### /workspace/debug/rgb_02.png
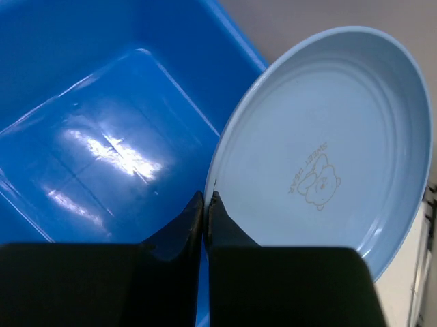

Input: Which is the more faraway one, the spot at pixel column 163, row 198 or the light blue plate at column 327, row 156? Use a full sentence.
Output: Between the spot at pixel column 163, row 198 and the light blue plate at column 327, row 156, the object deeper in the scene is the spot at pixel column 163, row 198.
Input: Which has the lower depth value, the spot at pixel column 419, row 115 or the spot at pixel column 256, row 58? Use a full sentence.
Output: Of the spot at pixel column 419, row 115 and the spot at pixel column 256, row 58, the camera is closer to the spot at pixel column 419, row 115.
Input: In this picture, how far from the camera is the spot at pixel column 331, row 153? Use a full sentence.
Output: The camera is separated from the spot at pixel column 331, row 153 by 0.176 metres.
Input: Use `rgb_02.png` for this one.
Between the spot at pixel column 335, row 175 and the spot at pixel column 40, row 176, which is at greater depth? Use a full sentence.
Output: Comparing the spot at pixel column 335, row 175 with the spot at pixel column 40, row 176, the object at greater depth is the spot at pixel column 40, row 176.
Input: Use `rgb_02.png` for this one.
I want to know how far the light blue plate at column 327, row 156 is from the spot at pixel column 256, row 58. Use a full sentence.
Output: The straight-line distance between the light blue plate at column 327, row 156 and the spot at pixel column 256, row 58 is 0.164 metres.
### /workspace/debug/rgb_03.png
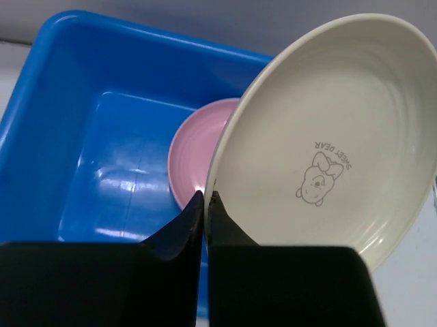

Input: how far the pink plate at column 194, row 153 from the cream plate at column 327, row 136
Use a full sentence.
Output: The straight-line distance between the pink plate at column 194, row 153 and the cream plate at column 327, row 136 is 0.237 metres.
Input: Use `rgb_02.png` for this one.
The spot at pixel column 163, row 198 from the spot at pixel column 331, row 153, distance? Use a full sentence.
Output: The straight-line distance between the spot at pixel column 163, row 198 and the spot at pixel column 331, row 153 is 0.219 metres.
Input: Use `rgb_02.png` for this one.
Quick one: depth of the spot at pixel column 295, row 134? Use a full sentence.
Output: The spot at pixel column 295, row 134 lies at roughly 0.161 metres from the camera.
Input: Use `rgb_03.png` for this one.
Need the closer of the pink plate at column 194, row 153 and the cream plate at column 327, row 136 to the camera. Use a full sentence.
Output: Of the pink plate at column 194, row 153 and the cream plate at column 327, row 136, the lower depth value goes to the cream plate.
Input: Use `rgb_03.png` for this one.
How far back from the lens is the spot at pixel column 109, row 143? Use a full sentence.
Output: The camera sees the spot at pixel column 109, row 143 at a depth of 0.399 metres.
